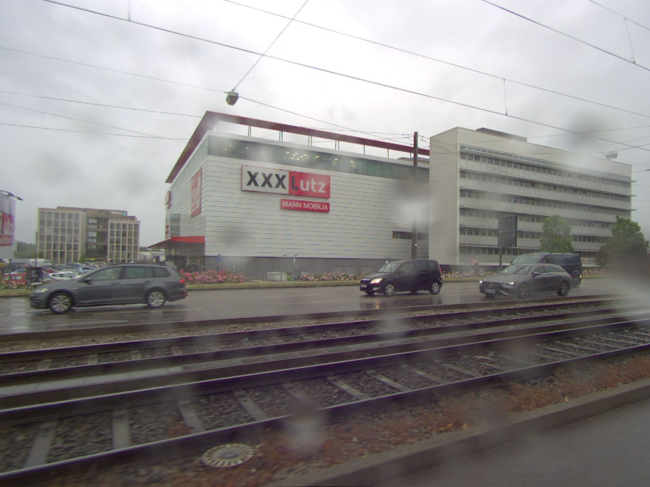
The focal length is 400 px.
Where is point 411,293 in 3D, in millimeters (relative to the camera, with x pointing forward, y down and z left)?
(17768, 2140, -3836)

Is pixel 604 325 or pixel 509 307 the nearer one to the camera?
pixel 604 325

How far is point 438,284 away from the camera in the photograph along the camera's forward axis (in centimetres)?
1880

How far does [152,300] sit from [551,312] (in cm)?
1210

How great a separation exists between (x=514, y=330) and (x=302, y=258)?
7029cm

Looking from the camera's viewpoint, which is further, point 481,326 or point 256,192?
point 256,192

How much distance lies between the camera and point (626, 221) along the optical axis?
5053cm

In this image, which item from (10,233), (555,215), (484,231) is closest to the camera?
(10,233)

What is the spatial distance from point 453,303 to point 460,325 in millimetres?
3988

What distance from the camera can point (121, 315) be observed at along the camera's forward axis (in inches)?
493

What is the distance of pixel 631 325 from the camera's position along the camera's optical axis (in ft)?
32.5

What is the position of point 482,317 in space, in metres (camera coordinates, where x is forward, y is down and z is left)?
(11.25, 2.00, -4.42)

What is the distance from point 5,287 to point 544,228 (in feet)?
164

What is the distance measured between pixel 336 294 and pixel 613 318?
31.5ft

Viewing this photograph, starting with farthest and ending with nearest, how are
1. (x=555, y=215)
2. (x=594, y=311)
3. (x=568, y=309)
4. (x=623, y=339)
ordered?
(x=555, y=215) > (x=568, y=309) > (x=594, y=311) > (x=623, y=339)

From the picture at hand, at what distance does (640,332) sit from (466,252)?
69250mm

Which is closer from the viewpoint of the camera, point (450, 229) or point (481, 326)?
point (481, 326)

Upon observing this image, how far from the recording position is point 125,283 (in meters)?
12.6

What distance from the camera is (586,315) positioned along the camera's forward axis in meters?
10.3

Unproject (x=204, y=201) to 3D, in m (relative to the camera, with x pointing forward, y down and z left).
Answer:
(70.03, -7.16, 21.14)

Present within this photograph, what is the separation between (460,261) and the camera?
2939 inches

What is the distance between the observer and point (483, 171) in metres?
77.8

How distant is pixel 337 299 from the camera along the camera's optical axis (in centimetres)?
1502
